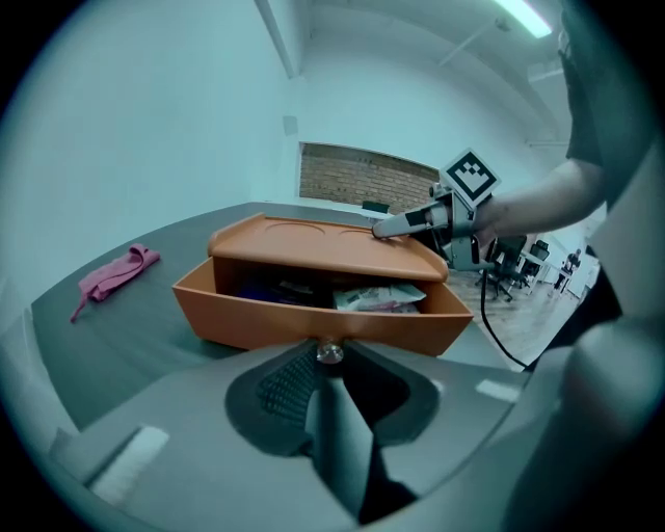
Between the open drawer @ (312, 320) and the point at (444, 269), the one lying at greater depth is the point at (444, 269).
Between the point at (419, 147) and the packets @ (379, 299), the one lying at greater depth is the point at (419, 147).
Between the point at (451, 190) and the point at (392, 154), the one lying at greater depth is the point at (392, 154).
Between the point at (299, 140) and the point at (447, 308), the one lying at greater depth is the point at (299, 140).
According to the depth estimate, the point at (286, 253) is 13 cm from the camera.
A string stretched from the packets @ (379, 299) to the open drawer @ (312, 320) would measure 6 cm.
